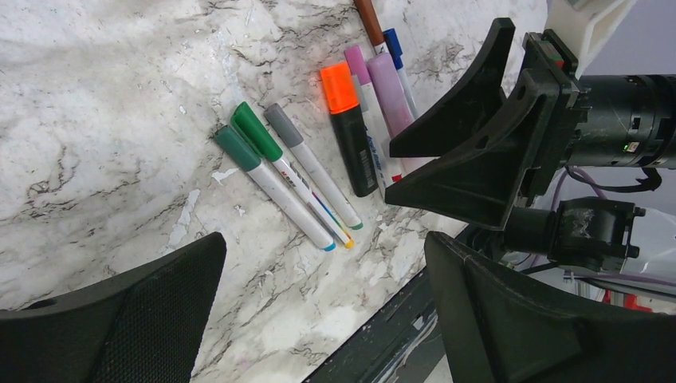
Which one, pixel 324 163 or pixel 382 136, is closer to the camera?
pixel 324 163

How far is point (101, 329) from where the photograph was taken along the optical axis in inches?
2.79

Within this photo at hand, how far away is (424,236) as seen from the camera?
14.60 inches

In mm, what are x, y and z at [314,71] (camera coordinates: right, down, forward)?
(-20, -93, 258)

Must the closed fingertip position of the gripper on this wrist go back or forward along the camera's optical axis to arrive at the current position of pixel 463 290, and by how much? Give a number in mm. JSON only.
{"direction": "back", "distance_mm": 44}

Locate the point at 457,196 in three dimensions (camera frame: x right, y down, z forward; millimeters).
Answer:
(78, 0, 232)

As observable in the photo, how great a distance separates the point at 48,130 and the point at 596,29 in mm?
263

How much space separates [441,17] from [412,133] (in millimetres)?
173

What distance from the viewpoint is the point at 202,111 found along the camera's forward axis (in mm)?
205

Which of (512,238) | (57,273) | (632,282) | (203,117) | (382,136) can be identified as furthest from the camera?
(632,282)

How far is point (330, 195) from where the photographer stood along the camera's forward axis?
265 millimetres

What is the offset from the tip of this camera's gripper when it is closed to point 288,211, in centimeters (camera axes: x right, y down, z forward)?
(-3.0, -0.8, 9.4)

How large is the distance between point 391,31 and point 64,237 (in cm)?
27.1

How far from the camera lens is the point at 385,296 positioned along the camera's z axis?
334 millimetres

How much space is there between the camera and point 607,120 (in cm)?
19.3

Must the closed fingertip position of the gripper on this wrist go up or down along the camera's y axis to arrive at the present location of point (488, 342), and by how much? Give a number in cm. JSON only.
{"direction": "down", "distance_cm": 1.9}

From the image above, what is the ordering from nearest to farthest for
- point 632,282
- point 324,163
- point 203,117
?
point 203,117 → point 324,163 → point 632,282

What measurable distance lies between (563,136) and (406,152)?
0.388 ft

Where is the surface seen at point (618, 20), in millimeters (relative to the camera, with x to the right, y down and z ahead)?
(131, -83, 161)

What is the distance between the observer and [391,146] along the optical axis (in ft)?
0.931

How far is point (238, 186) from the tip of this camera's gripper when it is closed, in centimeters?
9.8

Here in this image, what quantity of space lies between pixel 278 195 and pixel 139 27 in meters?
0.121

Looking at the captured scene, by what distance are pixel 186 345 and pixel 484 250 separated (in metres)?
0.420

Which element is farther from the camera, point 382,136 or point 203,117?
point 382,136

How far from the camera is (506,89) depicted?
1.588 feet

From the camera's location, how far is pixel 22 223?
0.507 feet

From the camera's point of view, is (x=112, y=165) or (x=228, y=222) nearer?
(x=112, y=165)
